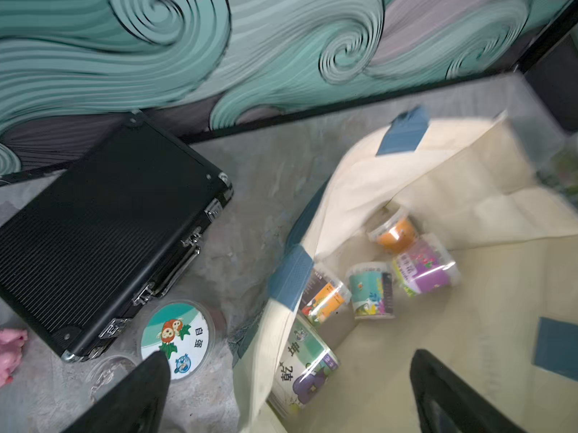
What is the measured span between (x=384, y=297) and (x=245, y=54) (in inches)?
15.78

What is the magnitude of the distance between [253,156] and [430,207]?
0.978 ft

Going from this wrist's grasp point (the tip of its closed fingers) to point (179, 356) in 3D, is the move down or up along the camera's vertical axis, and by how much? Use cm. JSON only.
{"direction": "down", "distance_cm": 9.2}

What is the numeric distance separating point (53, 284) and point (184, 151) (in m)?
0.23

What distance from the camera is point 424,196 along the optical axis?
1.082 feet

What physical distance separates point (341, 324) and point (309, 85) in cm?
40.7

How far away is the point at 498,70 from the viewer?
58.9cm

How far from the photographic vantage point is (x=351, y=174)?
25.8 cm

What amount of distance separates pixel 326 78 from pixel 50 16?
1.303 ft

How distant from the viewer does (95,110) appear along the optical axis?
39.3 centimetres

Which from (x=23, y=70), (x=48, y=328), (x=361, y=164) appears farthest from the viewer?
(x=23, y=70)

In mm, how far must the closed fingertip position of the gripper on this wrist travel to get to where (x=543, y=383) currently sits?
250

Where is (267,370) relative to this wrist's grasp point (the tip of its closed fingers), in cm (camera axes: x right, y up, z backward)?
(-1.4, -4.4, -6.6)

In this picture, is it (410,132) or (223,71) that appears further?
(223,71)

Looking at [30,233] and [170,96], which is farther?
[170,96]

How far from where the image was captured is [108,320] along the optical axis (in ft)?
0.98

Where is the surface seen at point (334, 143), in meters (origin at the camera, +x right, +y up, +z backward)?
(0.088, 0.131, -0.470)

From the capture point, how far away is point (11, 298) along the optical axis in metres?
0.30

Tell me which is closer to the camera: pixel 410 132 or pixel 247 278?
pixel 410 132

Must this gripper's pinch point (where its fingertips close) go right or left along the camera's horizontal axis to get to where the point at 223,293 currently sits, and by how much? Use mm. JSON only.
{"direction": "left", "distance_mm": 99}

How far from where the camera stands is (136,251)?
0.33m

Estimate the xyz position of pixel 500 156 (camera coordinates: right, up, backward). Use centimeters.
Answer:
(18.5, 4.9, -21.4)

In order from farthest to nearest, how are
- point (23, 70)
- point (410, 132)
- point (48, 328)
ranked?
point (23, 70) > point (48, 328) > point (410, 132)

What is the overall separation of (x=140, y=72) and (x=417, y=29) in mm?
474

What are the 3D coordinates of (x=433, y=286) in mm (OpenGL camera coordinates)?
(188, -86, -315)

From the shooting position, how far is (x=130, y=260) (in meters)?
0.32

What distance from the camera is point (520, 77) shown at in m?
0.57
